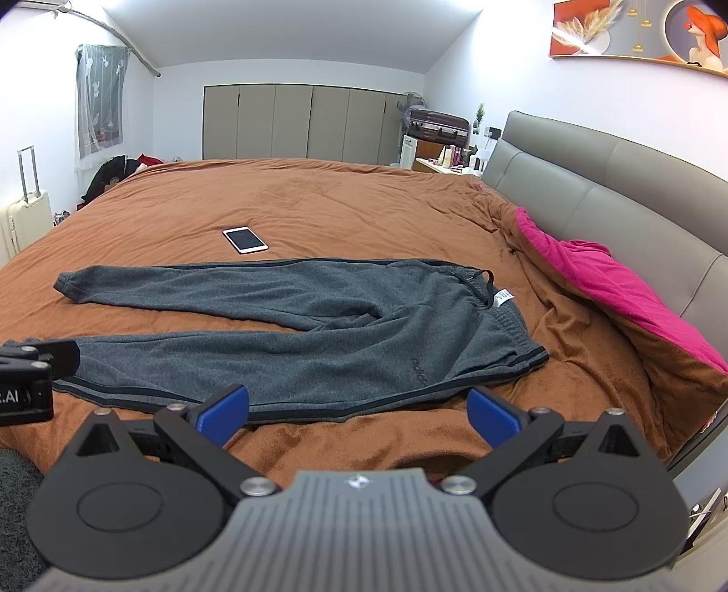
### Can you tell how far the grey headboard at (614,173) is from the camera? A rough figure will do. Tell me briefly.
The grey headboard at (614,173) is at a depth of 0.91 m.

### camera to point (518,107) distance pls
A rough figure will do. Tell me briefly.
From the viewpoint of this photo, point (518,107) is 1.64 m away.

